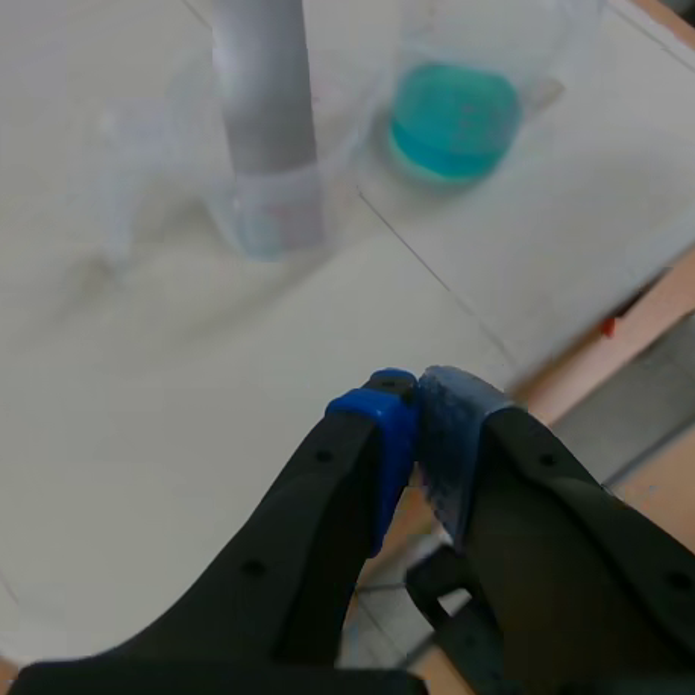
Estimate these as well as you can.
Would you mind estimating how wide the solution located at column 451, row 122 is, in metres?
0.071 metres
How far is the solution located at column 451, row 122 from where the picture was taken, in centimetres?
32.6 centimetres
